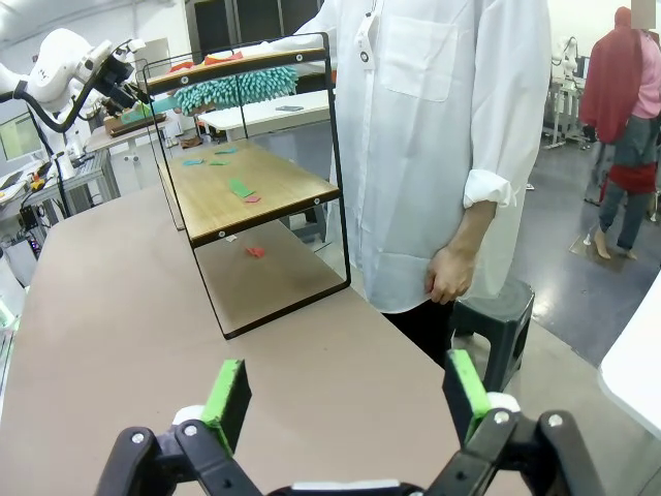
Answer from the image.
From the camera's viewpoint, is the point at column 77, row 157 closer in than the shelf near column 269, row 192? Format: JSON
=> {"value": false}
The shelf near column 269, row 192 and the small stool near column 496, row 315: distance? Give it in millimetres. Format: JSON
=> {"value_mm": 875}
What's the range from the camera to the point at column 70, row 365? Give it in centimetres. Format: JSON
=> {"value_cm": 45.9}
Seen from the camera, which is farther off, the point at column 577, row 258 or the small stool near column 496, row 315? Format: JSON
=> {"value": "point at column 577, row 258"}
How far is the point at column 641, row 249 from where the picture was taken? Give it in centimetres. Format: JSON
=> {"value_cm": 182.5}
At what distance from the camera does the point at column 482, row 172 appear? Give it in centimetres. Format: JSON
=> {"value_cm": 56.4}
